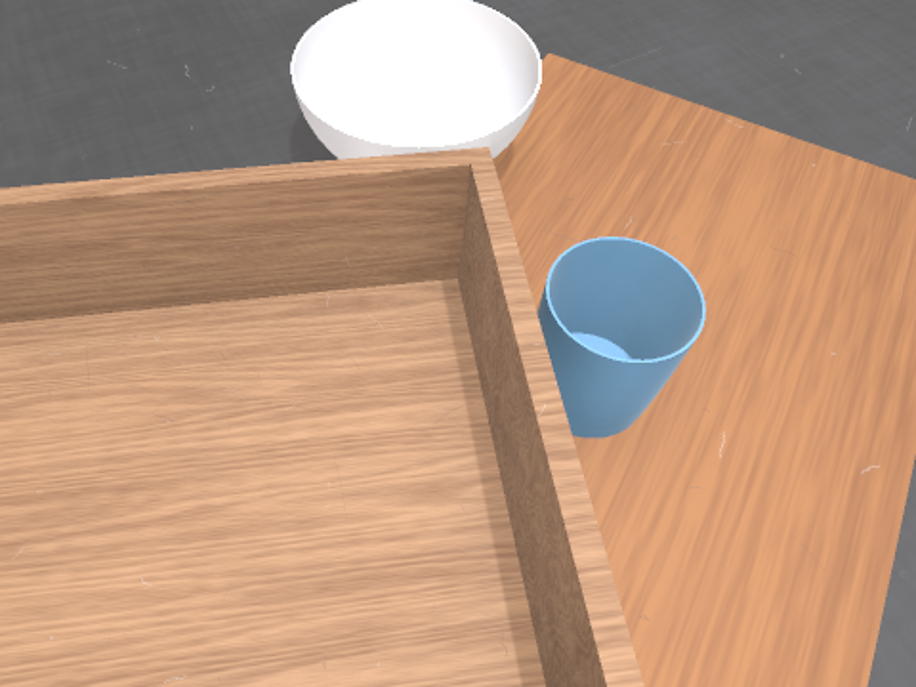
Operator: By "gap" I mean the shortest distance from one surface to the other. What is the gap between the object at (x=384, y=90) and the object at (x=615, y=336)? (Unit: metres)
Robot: about 0.080 meters
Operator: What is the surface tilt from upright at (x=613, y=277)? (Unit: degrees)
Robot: about 1 degree
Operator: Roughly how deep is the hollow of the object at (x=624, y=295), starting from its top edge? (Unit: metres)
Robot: about 0.063 meters
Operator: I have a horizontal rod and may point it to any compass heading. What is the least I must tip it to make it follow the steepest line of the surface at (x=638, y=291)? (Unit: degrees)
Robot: about 89 degrees
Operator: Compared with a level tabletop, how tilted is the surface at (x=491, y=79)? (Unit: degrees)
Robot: about 58 degrees
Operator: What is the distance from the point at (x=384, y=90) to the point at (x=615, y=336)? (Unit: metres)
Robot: about 0.202 meters
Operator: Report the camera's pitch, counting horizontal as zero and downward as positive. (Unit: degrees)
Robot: about 57 degrees
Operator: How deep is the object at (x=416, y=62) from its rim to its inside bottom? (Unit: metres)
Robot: about 0.052 meters
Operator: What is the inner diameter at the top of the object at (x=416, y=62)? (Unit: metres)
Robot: about 0.123 meters
